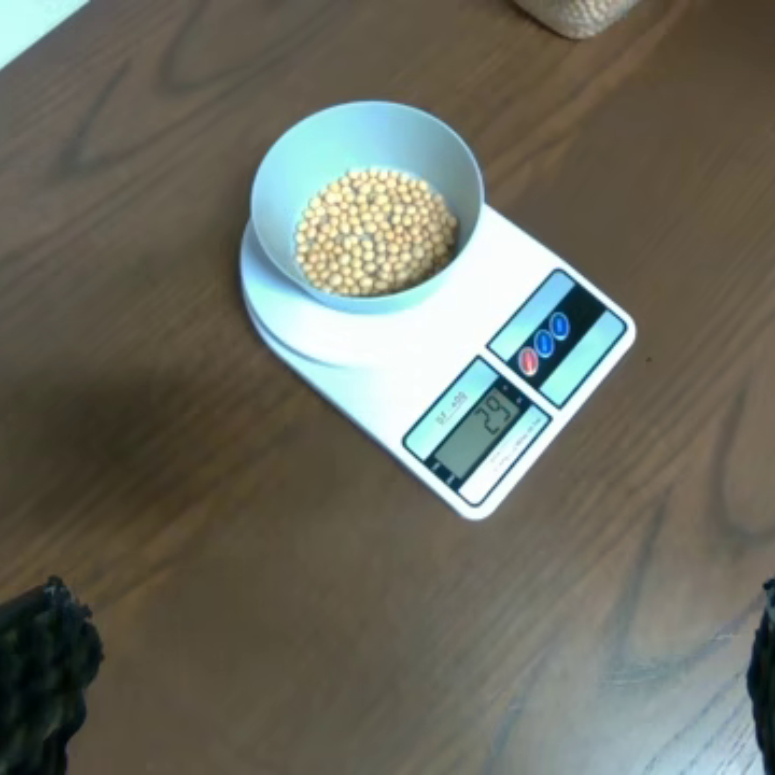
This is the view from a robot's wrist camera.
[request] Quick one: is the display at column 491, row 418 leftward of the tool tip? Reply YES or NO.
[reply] NO
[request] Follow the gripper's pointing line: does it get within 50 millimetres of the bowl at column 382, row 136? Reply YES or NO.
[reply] YES
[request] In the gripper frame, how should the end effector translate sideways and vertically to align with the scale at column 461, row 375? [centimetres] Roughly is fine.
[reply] It's 2 centimetres to the right and 10 centimetres down in the gripper's frame.
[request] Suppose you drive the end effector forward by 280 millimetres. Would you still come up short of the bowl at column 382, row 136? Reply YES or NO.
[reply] YES
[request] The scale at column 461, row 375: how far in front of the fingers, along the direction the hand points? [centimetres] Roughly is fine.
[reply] Approx. 29 centimetres.
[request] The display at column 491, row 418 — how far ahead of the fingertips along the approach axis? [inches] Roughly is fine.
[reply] Roughly 11 inches ahead of the tips.
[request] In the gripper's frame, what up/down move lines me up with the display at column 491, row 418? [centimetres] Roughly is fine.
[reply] Go 12 centimetres down.
